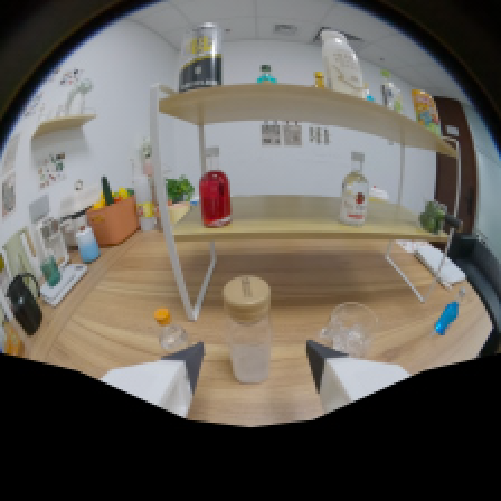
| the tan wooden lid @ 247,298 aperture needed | 1.3 inches |
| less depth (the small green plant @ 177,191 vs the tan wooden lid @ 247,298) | the tan wooden lid |
